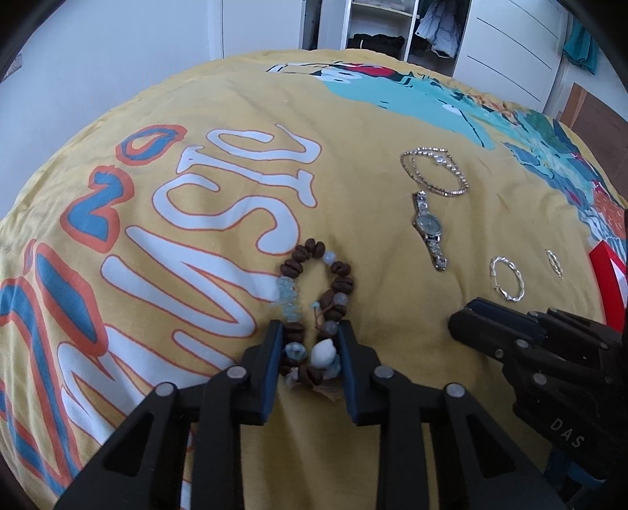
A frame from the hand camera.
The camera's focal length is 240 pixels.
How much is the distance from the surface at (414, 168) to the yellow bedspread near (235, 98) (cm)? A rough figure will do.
About 24 centimetres apart.
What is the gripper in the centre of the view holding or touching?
It is gripping a bracelet of dark brown and pale blue beads.
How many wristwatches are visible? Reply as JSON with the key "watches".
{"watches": 1}
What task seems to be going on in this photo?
Grippers seem to be picking up or arranging jewellery laid out on a bed.
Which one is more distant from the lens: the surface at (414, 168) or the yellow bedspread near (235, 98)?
That's the yellow bedspread near (235, 98).
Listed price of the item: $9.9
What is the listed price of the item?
$9.9
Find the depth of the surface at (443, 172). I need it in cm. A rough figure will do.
About 20 centimetres.
